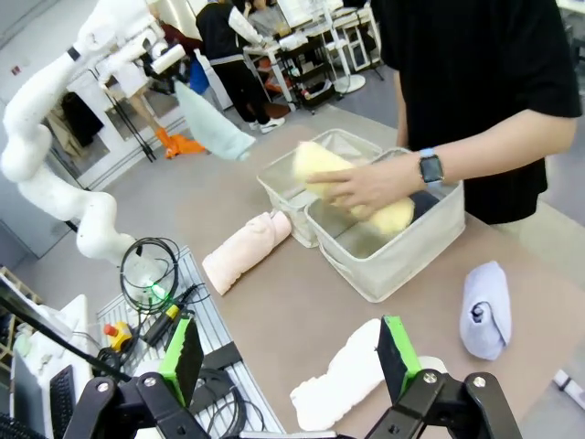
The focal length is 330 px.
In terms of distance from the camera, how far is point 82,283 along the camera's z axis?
9.002 ft

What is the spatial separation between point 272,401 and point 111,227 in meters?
0.69

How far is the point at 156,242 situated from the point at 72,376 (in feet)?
1.84

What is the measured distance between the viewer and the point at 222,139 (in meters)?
0.76

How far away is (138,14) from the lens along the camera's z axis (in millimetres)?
565

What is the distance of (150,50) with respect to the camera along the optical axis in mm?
611

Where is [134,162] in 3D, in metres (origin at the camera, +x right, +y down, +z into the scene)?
(-2.201, -0.880, 4.199)

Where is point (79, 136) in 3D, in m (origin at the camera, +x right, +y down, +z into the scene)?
(-2.771, -1.156, 3.584)

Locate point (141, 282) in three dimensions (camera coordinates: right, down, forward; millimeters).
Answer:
(-505, 187, 1013)

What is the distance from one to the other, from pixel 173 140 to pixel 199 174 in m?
0.84

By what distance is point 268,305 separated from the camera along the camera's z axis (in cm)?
73.3

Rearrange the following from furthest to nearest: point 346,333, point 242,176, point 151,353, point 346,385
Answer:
point 242,176 → point 151,353 → point 346,333 → point 346,385

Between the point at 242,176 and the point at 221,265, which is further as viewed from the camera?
the point at 242,176

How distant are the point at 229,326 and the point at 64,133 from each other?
410.3cm

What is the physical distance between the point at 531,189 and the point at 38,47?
4.78m

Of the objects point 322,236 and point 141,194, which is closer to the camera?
point 322,236

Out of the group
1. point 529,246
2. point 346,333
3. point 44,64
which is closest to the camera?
point 346,333

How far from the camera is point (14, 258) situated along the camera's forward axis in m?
3.63

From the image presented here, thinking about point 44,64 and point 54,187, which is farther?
point 44,64

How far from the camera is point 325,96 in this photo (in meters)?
3.28

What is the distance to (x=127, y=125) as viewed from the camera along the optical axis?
3.88 metres

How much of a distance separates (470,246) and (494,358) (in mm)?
264

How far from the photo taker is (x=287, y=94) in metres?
3.34
